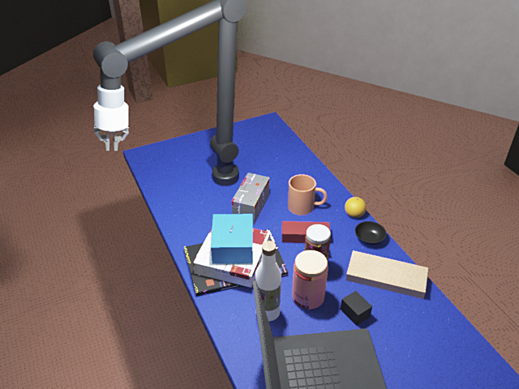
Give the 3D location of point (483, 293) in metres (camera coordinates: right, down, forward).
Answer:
(0.989, 0.438, 2.393)

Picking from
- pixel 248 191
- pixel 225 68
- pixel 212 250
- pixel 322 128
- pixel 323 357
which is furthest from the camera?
pixel 322 128

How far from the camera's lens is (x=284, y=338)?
1261 mm

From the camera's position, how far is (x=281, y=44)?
3.991 meters

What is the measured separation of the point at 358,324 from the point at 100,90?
85.2 centimetres

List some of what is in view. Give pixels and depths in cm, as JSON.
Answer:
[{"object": "block", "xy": [356, 307], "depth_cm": 129.1}, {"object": "jar", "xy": [310, 279], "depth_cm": 126.2}]

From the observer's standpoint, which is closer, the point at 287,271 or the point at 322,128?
the point at 287,271

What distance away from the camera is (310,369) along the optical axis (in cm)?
119.9

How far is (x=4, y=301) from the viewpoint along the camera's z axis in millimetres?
2364

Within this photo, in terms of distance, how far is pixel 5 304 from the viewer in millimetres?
2351

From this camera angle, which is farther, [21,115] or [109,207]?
[21,115]

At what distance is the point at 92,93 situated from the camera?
3711 mm

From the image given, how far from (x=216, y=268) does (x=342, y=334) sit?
1.143ft

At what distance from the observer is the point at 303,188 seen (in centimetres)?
162.6

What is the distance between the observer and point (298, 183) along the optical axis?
1615 millimetres

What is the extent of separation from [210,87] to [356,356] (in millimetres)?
2842

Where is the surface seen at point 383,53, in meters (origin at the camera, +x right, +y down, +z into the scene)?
(0.833, -0.947, 3.631)

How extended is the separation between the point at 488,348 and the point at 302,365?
17.21 inches
